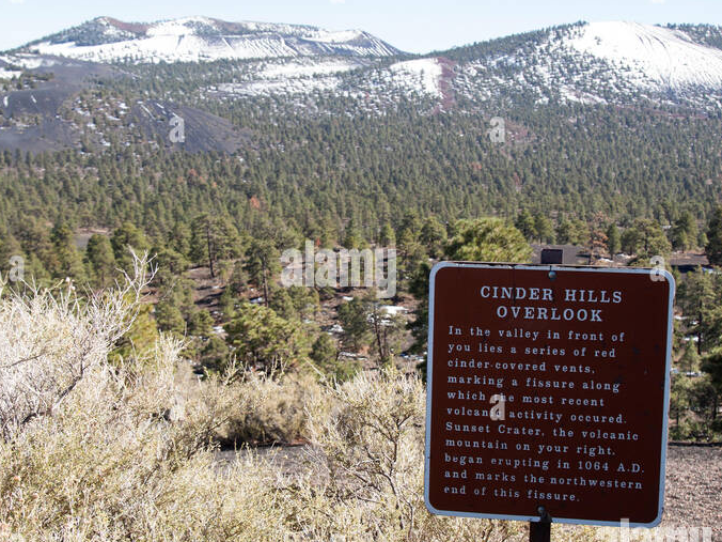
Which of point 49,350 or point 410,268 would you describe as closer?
point 49,350

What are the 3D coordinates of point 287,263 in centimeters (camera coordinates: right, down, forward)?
(-550, -51, 5761)

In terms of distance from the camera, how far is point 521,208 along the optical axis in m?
80.8

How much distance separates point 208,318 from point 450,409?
43.9 meters

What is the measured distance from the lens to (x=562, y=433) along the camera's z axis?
2891mm

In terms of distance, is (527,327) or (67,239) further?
(67,239)

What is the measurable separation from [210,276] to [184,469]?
58673 mm

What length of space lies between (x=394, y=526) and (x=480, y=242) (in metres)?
19.6

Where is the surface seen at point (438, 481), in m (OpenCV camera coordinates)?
(0.30, 0.81, 2.93)

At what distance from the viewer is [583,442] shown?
2876 millimetres

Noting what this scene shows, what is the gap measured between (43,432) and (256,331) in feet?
86.1

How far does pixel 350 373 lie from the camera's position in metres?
30.9

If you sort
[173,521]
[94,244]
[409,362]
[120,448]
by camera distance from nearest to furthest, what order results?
[173,521], [120,448], [409,362], [94,244]

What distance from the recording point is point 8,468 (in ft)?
16.1

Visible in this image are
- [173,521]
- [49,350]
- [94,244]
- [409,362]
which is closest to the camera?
[173,521]

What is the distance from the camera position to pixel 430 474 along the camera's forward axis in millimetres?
2932

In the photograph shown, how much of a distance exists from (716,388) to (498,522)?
19.8 meters

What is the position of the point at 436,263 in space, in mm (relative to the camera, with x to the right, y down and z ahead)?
(288, -26, 2986)

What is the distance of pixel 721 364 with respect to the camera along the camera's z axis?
2200 cm

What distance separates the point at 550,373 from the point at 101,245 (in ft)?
175

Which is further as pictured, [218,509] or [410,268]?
[410,268]

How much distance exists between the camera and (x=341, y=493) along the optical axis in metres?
6.90

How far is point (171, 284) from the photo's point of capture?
153 feet
